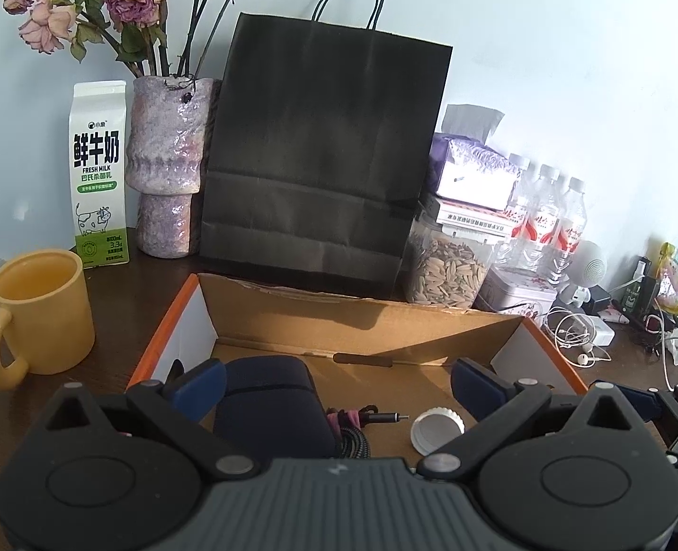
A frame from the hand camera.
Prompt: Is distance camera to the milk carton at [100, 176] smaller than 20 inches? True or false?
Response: true

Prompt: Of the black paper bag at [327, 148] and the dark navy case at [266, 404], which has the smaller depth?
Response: the dark navy case

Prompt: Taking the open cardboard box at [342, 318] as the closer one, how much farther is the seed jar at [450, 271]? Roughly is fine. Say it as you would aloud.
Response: five inches

